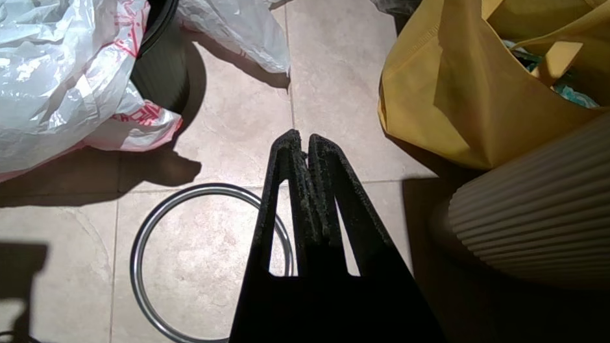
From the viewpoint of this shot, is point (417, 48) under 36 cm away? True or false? False.
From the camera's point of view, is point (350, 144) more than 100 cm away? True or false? False.
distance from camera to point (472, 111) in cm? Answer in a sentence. The camera is 61.3 cm from point (472, 111).
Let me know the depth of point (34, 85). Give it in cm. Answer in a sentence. The camera is 39.3 cm from point (34, 85).
